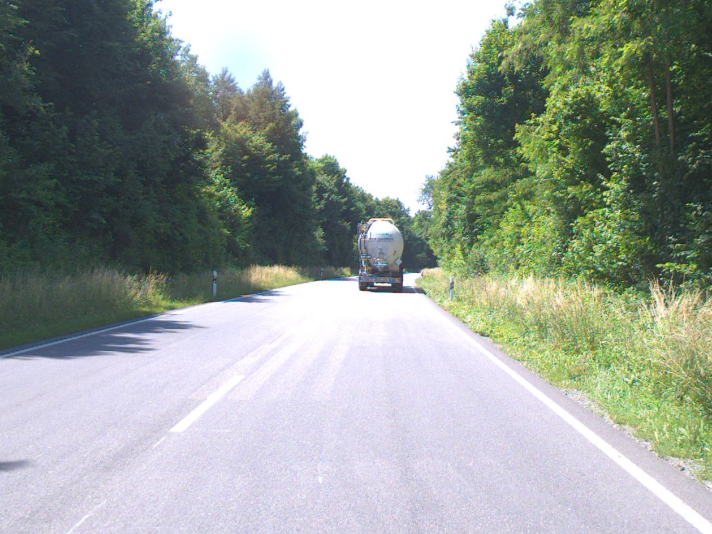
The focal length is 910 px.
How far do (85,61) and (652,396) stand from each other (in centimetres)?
3059

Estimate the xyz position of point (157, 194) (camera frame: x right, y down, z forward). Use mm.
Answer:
(-9745, -3394, 45471)

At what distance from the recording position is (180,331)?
19.7m

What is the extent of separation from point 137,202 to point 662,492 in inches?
1449

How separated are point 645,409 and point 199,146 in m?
41.5

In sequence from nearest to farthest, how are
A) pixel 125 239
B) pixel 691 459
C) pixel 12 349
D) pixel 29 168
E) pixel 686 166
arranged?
pixel 691 459 → pixel 12 349 → pixel 686 166 → pixel 29 168 → pixel 125 239

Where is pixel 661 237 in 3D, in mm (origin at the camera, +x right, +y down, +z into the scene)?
(7246, -655, 21308)

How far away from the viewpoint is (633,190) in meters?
22.7

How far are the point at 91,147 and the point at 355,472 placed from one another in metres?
31.1

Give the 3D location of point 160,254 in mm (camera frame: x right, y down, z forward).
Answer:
(-9665, -612, 45856)

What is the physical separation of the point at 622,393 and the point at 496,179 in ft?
135

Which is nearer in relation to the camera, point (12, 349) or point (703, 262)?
point (12, 349)

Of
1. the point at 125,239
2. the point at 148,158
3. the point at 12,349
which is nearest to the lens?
the point at 12,349

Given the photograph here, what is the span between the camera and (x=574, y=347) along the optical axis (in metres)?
15.4

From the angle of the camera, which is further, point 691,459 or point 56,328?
point 56,328

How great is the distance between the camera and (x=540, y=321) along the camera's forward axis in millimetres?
18346

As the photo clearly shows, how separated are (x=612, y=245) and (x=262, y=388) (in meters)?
14.8

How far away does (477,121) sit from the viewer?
45860mm

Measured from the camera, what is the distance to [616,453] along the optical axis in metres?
7.51

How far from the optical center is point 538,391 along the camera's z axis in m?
11.2

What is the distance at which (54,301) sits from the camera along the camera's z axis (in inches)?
817

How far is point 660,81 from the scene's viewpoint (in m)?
21.9
